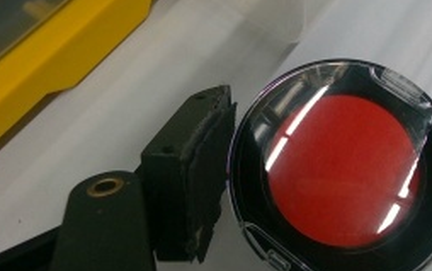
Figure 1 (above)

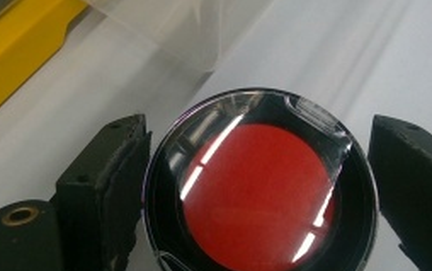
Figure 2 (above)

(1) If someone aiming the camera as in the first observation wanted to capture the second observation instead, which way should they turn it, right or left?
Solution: Right
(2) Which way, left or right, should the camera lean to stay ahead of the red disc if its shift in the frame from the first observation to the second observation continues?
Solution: Left
